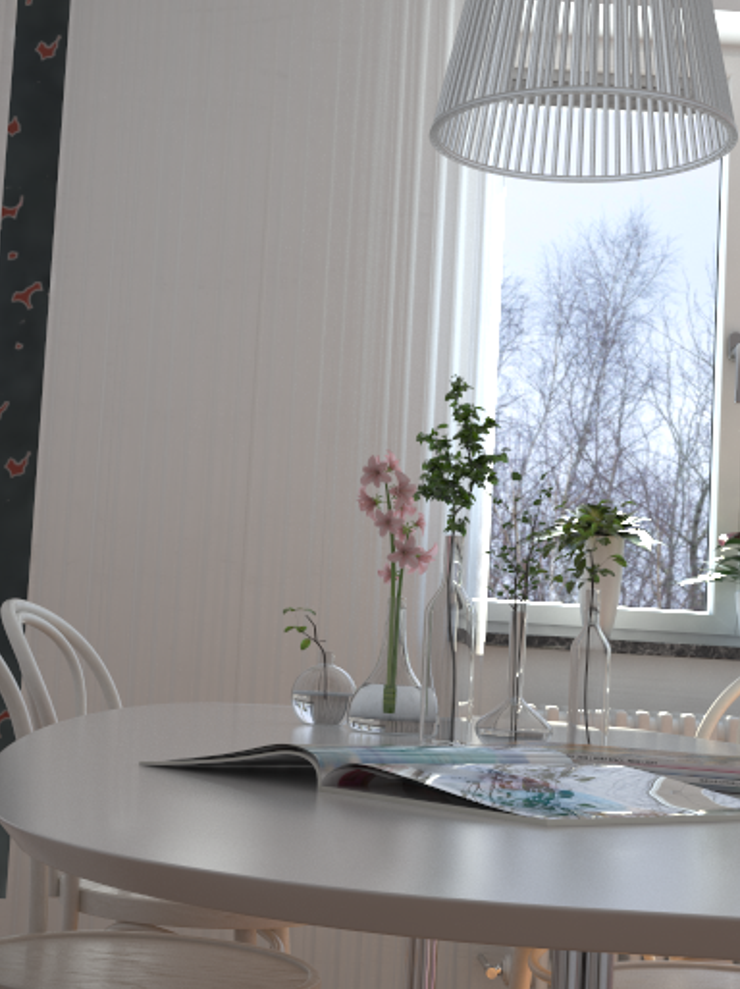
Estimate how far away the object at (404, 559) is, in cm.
211.1
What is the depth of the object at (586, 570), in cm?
200.8
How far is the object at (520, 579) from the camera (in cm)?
187.5
